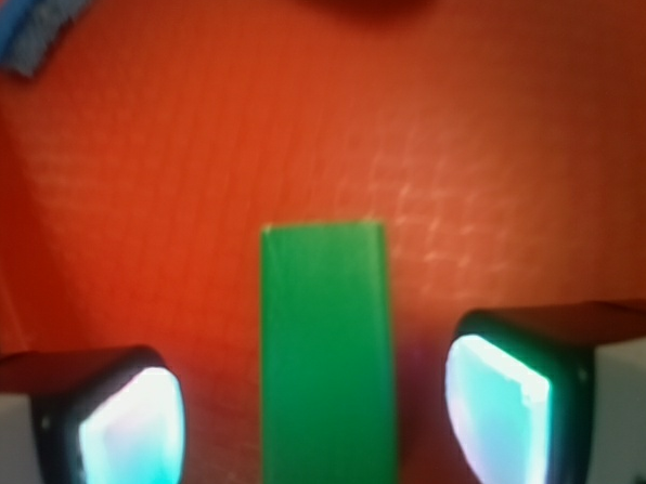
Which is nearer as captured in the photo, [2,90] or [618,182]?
[618,182]

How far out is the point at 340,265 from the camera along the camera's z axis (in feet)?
0.31

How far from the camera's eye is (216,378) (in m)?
0.11

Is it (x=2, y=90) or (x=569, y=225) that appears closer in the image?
(x=569, y=225)

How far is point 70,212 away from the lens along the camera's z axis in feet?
0.40

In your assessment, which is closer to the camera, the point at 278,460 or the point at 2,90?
the point at 278,460

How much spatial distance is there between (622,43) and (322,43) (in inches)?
3.91

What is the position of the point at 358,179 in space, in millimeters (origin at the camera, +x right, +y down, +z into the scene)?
(11, -19, 111)

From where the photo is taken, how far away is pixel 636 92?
0.10m

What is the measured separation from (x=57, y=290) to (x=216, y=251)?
0.196ft

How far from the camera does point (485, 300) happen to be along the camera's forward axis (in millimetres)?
101

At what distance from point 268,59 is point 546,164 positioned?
0.10 metres

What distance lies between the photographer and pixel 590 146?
0.341ft

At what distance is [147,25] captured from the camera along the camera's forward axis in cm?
12.9

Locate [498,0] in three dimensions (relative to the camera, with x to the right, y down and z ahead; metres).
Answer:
(0.058, -0.080, 0.113)

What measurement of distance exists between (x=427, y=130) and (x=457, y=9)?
45mm

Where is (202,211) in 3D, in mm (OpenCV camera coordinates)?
(-39, -10, 115)

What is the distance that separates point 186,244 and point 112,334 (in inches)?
1.52

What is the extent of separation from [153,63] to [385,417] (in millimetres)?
140

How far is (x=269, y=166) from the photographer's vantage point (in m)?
0.12

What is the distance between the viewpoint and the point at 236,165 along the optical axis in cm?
11.6
